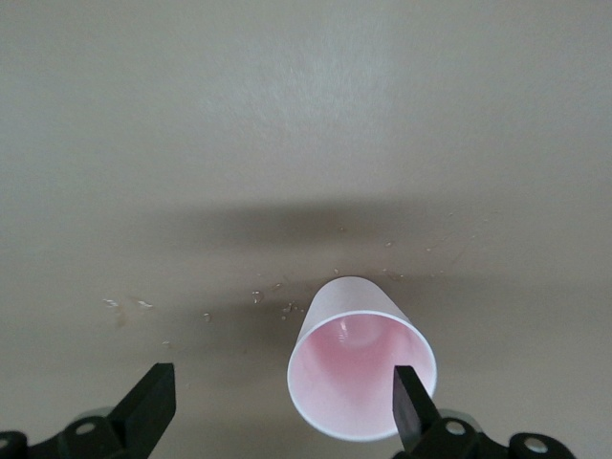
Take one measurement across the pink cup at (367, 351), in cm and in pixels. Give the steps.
Actual span: about 8.0 cm
Endpoints: (302, 416), (404, 315)
Span in the image = sqrt((404 - 302)^2 + (416 - 315)^2) = 144 px
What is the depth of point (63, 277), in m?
0.264
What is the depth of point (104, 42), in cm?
23.1
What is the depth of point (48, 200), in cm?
25.2
